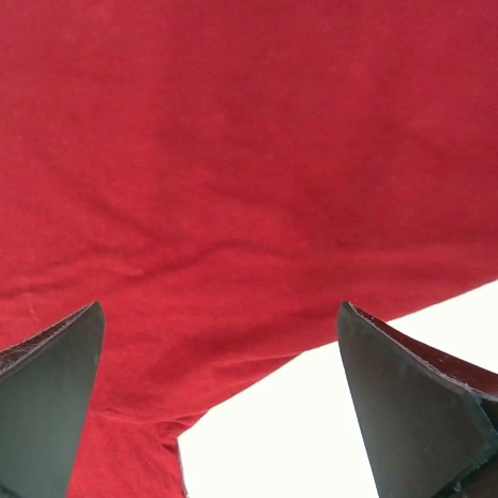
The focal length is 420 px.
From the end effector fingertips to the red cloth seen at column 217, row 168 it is 15.1 cm.
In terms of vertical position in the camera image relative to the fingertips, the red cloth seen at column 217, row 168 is further up.
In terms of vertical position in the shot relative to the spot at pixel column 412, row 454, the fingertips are further up.
